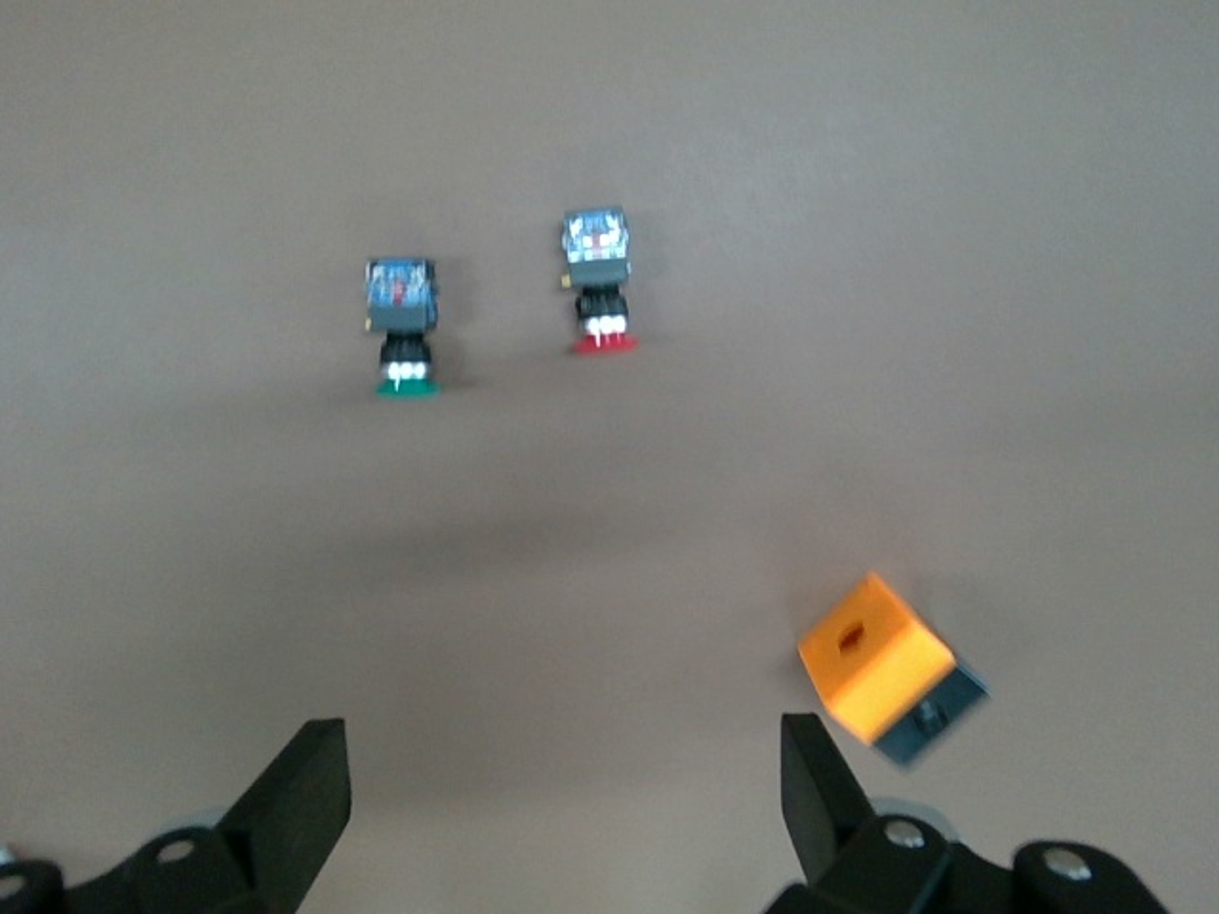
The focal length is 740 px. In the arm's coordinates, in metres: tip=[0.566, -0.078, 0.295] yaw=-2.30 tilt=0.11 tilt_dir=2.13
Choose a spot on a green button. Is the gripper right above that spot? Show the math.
Green button: at (404, 324)
Where the gripper would land: (607, 445)
Error right in the picture ≈ -0.113 m
Error up in the picture ≈ 0.077 m
Picture right, in the arm's axes = (cos(yaw), sin(yaw)) = (cos(-2.30), sin(-2.30)) = (-0.666, -0.746)
Picture up, in the arm's axes = (-sin(yaw), cos(yaw)) = (0.746, -0.666)
Move = error right × picture right + error up × picture up = -0.113 × (-0.666, -0.746) + 0.077 × (0.746, -0.666) = (0.133, 0.033) m
Goal = tip + move = (0.566, -0.078) + (0.133, 0.033) = (0.699, -0.045) m
Length of the move = √(0.133² + 0.033²) = 0.137 m
Lined up (within 0.02 m)? 0.137 ≥ 0.02, so no
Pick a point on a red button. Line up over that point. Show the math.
Red button: at (604, 288)
Where the gripper would land: (607, 445)
Error right in the picture ≈ 0.000 m
Error up in the picture ≈ 0.096 m
Picture right, in the arm's axes = (cos(yaw), sin(yaw)) = (cos(-2.30), sin(-2.30)) = (-0.666, -0.746)
Picture up, in the arm's axes = (-sin(yaw), cos(yaw)) = (0.746, -0.666)
Move = error right × picture right + error up × picture up = 0.000 × (-0.666, -0.746) + 0.096 × (0.746, -0.666) = (0.072, -0.064) m
Goal = tip + move = (0.566, -0.078) + (0.072, -0.064) = (0.638, -0.142) m
Length of the move = √(0.072² + (-0.064)²) = 0.096 m
Already lined up (within 0.02 m)? 0.096 ≥ 0.02, so no
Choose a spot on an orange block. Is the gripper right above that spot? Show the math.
Orange block: at (879, 661)
Where the gripper would land: (607, 445)
Error right in the picture ≈ 0.155 m
Error up in the picture ≈ -0.111 m
Picture right, in the arm's axes = (cos(yaw), sin(yaw)) = (cos(-2.30), sin(-2.30)) = (-0.666, -0.746)
Picture up, in the arm's axes = (-sin(yaw), cos(yaw)) = (0.746, -0.666)
Move = error right × picture right + error up × picture up = 0.155 × (-0.666, -0.746) + (-0.111) × (0.746, -0.666) = (-0.186, -0.042) m
Goal = tip + move = (0.566, -0.078) + (-0.186, -0.042) = (0.380, -0.120) m
Length of the move = √((-0.186)² + (-0.042)²) = 0.191 m
Lined up (within 0.02 m)? 0.191 ≥ 0.02, so no
